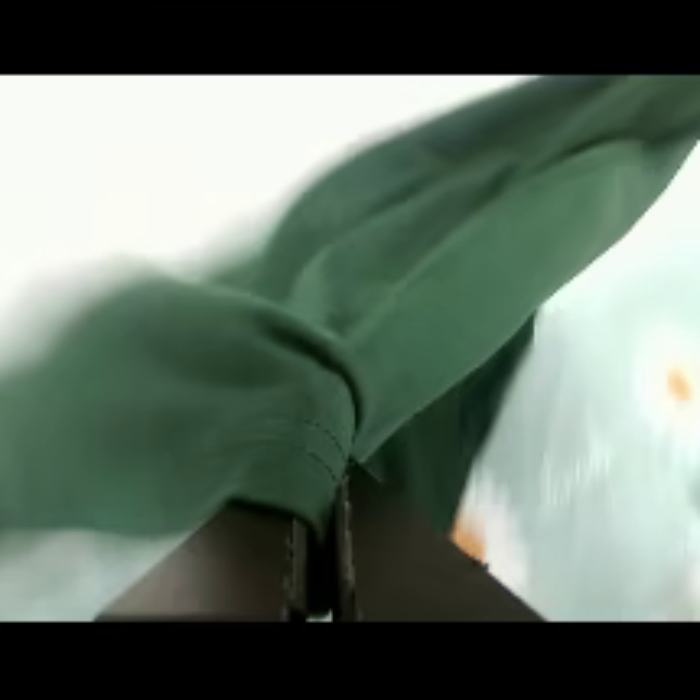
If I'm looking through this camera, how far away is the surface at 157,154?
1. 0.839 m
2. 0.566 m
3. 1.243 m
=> 2.
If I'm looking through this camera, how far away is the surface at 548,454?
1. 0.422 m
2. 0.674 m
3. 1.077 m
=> 2.
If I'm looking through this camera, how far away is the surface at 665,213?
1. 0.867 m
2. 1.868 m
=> 1.
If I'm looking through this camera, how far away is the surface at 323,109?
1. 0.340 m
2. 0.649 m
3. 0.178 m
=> 2.
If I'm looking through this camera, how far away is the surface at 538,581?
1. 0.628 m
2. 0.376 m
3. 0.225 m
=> 1.
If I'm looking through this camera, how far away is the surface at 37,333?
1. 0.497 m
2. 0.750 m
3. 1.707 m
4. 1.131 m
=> 1.
